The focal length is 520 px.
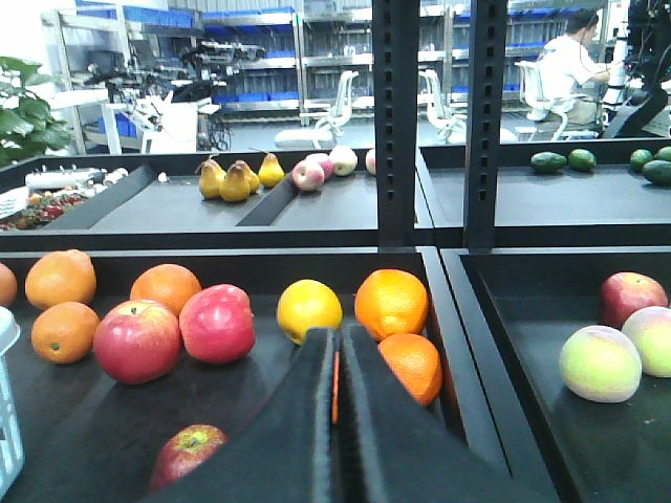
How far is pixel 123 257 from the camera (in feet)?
2.651

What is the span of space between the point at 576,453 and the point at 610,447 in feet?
0.112

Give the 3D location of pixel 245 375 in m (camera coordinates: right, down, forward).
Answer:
(-0.106, 0.165, 0.610)

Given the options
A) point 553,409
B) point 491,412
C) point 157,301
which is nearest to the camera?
point 491,412

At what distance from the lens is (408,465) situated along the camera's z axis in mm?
66

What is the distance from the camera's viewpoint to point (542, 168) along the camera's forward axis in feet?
4.536

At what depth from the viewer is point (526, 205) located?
1150mm

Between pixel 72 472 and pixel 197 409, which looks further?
pixel 197 409

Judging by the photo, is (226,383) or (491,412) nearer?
(491,412)

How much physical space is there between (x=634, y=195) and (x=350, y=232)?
72.9 centimetres

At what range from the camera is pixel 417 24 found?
711mm

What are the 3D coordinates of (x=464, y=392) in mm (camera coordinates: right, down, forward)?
(112, 137, 456)

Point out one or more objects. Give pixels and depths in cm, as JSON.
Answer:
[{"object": "dark apple", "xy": [186, 453], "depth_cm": 39.0}]

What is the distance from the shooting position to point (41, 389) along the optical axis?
1.976ft

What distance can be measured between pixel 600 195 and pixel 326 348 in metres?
1.260

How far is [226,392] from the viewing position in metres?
0.582

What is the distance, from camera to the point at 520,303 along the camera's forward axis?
74.8cm

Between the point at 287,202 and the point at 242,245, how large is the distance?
0.392m
